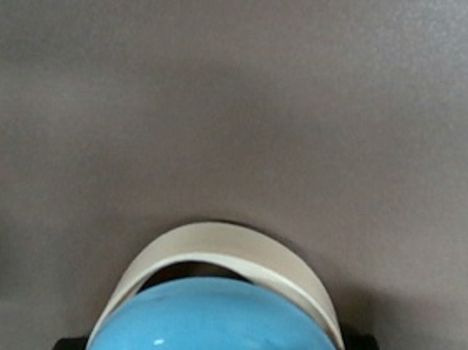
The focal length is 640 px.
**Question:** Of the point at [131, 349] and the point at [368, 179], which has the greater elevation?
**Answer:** the point at [131, 349]

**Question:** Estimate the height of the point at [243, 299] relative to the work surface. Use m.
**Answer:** roughly 0.023 m

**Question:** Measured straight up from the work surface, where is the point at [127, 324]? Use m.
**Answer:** roughly 0.027 m

